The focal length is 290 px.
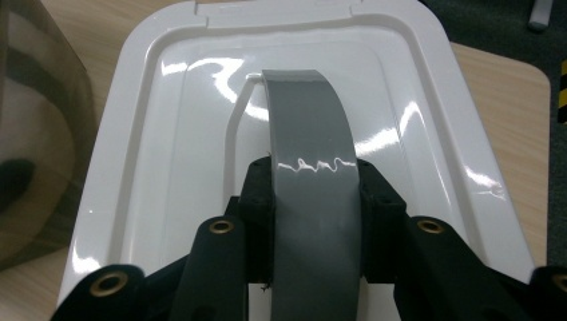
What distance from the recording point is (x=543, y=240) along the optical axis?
0.22 metres

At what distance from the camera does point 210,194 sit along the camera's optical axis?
0.390 ft

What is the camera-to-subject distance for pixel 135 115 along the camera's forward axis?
0.13 meters

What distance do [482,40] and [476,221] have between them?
1.51 metres

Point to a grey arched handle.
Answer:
[310,154]

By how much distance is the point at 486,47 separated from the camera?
1.23 metres

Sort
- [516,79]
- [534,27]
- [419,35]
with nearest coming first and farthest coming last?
[419,35], [516,79], [534,27]

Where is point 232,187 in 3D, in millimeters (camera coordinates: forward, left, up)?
(119, 21, -11)

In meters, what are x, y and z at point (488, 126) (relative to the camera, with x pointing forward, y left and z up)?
(0.270, -0.192, 0.032)

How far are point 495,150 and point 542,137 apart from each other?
0.165ft

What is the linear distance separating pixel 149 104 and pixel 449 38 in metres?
1.46

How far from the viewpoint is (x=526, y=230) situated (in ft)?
0.73

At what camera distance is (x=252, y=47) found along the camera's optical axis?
160 mm

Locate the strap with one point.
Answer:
[314,201]

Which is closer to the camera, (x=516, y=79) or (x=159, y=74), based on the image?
(x=159, y=74)

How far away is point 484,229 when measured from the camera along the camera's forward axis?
94mm

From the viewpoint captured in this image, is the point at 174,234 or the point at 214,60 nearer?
the point at 174,234

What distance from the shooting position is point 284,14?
0.16 m

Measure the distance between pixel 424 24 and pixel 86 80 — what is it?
0.31 metres
